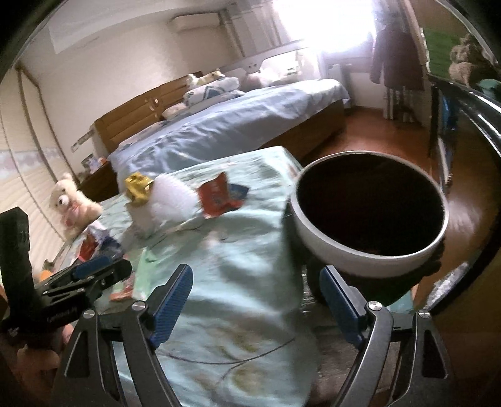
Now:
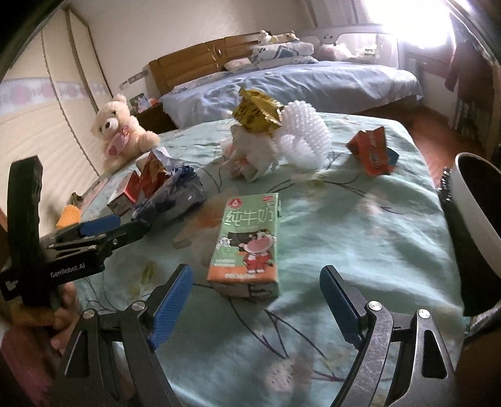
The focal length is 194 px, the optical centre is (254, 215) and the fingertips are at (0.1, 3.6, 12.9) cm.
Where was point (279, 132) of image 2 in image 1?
[150, 203]
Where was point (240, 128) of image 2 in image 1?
[130, 205]
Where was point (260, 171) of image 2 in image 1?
[147, 231]
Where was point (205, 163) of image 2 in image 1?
[127, 227]
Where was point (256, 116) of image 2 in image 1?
[134, 195]
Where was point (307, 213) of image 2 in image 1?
[171, 255]
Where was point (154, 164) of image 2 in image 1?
[91, 236]
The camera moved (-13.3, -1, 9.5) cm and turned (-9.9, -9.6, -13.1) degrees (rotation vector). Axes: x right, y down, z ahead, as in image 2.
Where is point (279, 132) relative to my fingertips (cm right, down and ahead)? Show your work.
In image 1: (150, 203)
Lens distortion: too large to triangulate
Estimated depth ≈ 19.5 cm
Right of the camera ≈ 2.7 cm
Down from the camera ≈ -9.0 cm
From the fingertips = (right, down, depth) − fingertips = (2.7, -9.0, 19.5) − (0.1, 3.6, 12.9) = (2.6, -12.6, 6.6) cm
Between the fingers? no
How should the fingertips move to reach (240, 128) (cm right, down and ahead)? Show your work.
In image 1: (130, 205)
Lens distortion: too large to triangulate
Estimated depth ≈ 20.7 cm
Right of the camera ≈ -1.5 cm
Down from the camera ≈ -9.9 cm
From the fingertips = (right, down, depth) − fingertips = (-1.5, -9.9, 20.7) − (0.1, 3.6, 12.9) = (-1.6, -13.5, 7.8) cm
Between the fingers? no
